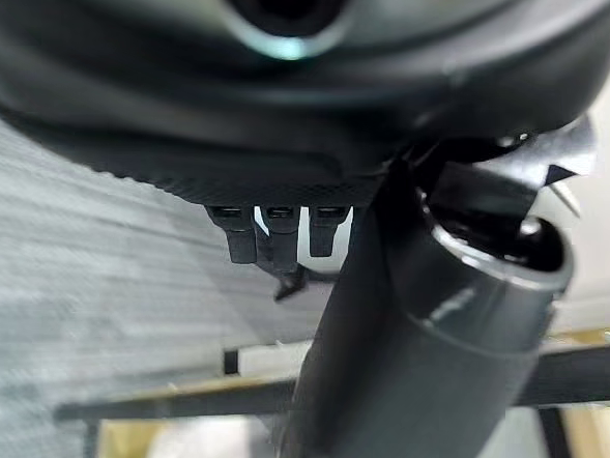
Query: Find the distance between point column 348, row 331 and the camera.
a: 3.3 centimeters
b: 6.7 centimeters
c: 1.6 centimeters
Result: b
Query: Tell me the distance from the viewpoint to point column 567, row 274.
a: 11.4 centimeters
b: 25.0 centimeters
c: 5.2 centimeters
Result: c
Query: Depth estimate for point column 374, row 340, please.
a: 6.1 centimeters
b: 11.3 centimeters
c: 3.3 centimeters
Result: a
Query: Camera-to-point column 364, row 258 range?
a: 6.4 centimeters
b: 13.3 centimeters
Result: a
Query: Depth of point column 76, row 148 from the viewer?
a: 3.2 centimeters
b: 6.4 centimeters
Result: b
